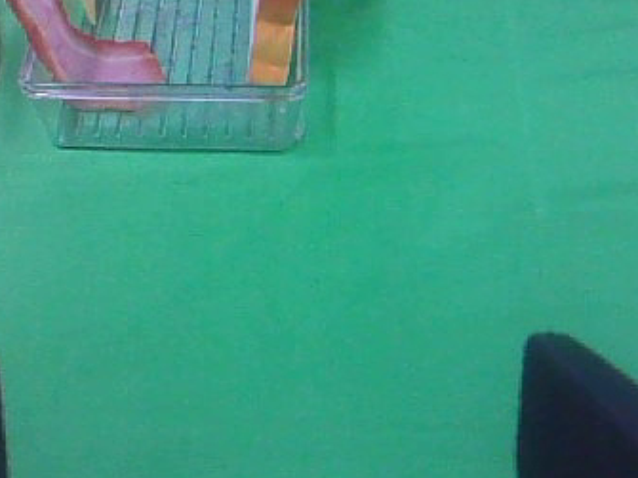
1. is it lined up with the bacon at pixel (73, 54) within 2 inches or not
Nope.
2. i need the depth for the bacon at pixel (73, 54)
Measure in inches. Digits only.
19.2
